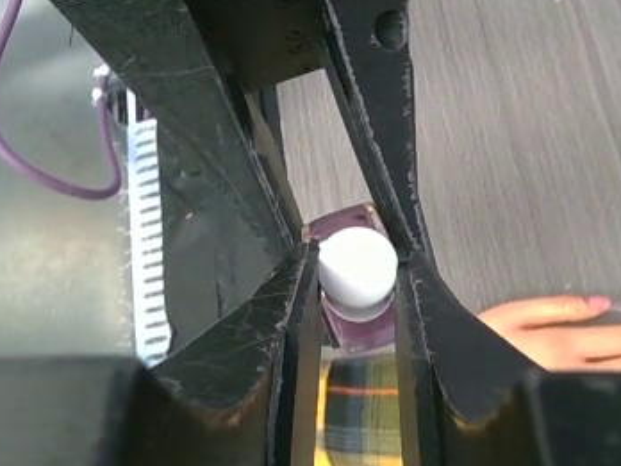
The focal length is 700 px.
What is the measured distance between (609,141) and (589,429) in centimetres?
44.6

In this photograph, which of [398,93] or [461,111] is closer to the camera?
[398,93]

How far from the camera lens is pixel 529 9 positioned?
47.2cm

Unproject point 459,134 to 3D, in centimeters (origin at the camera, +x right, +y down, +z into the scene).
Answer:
(10.3, -6.8, 47.1)

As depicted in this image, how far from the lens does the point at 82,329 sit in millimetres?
541

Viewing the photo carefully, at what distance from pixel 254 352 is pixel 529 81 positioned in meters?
0.42

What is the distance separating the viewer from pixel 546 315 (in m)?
0.41

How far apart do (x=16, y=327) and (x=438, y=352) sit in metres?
0.53

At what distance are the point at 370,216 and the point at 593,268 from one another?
29.7 cm

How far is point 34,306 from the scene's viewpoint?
56.0cm

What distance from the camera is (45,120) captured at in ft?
1.96

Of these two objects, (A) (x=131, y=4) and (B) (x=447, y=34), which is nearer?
(A) (x=131, y=4)

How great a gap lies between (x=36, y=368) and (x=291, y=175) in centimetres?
47.4

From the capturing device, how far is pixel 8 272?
576 millimetres

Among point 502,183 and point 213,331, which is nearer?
point 213,331

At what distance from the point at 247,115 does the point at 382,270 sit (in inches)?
1.96

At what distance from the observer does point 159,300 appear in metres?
0.52

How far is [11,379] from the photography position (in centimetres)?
3.7

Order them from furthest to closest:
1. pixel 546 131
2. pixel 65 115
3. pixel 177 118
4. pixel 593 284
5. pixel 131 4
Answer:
pixel 65 115, pixel 546 131, pixel 593 284, pixel 177 118, pixel 131 4

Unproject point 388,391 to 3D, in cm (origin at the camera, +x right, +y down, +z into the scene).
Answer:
(4.5, 8.9, 40.1)

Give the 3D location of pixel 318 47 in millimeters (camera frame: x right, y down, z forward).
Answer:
(2, -52, 192)

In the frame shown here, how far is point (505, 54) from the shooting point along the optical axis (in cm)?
47.2

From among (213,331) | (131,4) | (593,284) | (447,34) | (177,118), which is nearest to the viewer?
(213,331)
